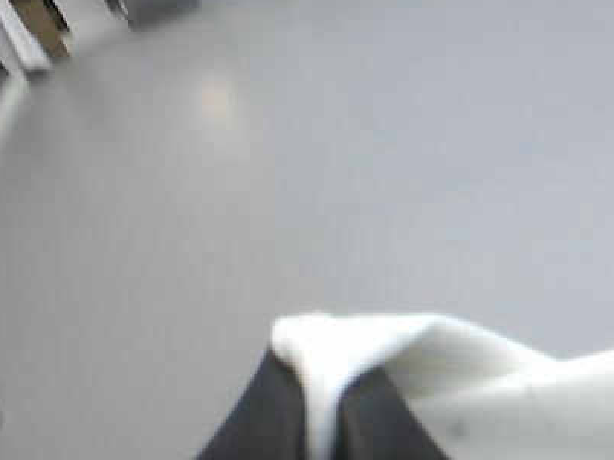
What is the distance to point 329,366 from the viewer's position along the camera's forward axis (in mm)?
106

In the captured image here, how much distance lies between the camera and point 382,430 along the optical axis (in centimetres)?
8.8

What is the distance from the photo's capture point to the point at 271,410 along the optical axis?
0.09 m

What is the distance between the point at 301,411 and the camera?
0.10 m
